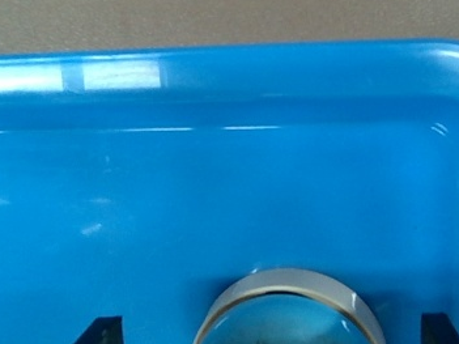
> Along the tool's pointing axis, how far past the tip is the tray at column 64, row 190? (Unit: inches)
approx. 0.5 in
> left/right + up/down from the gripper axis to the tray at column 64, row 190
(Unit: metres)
left by 0.071 m; up by 0.041 m
